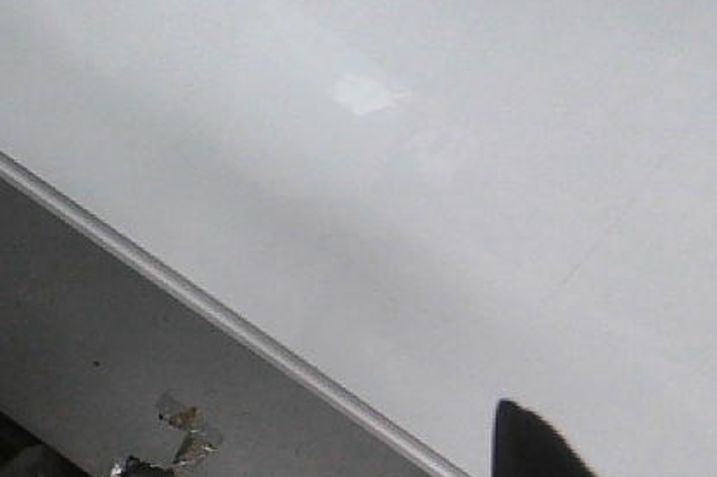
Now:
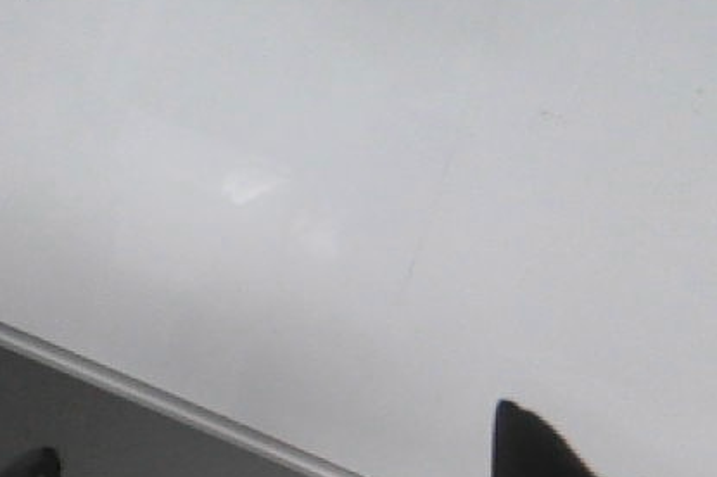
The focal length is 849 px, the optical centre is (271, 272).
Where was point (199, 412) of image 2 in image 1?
[289, 355]
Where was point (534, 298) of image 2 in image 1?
[711, 336]
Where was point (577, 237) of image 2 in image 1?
out of view
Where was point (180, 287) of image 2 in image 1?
[298, 229]
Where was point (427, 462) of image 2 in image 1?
hidden
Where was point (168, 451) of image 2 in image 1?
[234, 342]
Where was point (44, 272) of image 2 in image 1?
[154, 179]
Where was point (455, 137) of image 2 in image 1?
[675, 138]
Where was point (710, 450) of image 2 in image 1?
out of view
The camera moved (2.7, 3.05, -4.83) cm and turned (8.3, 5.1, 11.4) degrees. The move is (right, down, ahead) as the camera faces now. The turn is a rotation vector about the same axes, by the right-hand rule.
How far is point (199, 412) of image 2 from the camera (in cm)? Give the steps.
In image 1: (289, 355)
Lens distortion: small
Without the rotation = (289, 355) rotated by (-8.3, -5.1, -11.4) degrees = (242, 483)
Disparity in y = 483 − 412 = 71 px
Pixels from centre = 483 − 272 = 211 px
Depth = (focal length × move down − pixels from centre × move ahead) ÷ disparity = (849 × 3.05 − 211 × (-4.83)) ÷ 71 = (2589.45 − (-1019.13)) ÷ 71 = 3608.58 ÷ 71 = 50.8 cm
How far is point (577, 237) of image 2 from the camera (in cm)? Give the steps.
In image 1: out of view, so can't triangulate
Depth by eye ≈ 37.1 cm
